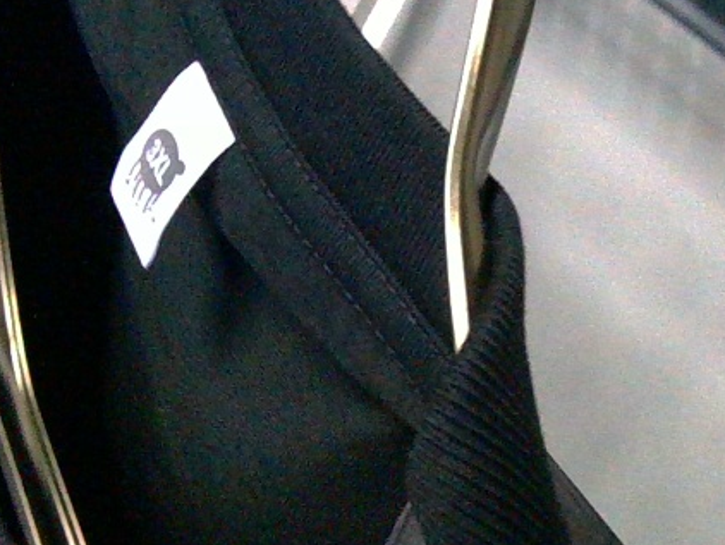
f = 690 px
closer: the spot at (507, 538) or the white label at (172, 164)	The spot at (507, 538).
the spot at (492, 410) observed depth	6.9 cm.
Distance (the white label at (172, 164), the spot at (428, 489))	7.2 cm.
